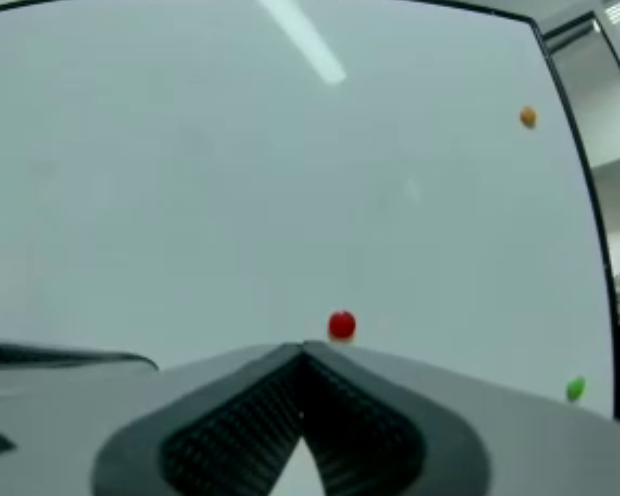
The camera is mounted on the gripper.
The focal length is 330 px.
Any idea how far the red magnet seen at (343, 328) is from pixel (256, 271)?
11.1 cm
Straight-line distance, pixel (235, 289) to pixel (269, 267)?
4.4 cm
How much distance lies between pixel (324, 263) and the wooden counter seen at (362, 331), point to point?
This photo doesn't show any wooden counter.
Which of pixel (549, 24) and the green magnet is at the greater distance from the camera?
pixel (549, 24)
